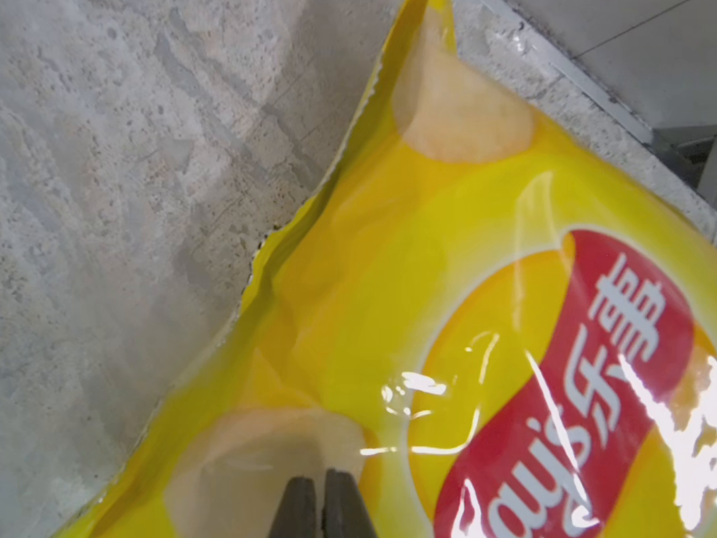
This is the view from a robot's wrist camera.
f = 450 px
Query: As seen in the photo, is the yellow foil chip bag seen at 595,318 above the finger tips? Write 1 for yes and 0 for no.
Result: 1
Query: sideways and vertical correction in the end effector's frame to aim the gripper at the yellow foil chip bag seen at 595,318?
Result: right by 5.7 cm, up by 3.2 cm
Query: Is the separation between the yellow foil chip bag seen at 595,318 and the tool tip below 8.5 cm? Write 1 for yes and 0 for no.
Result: 1
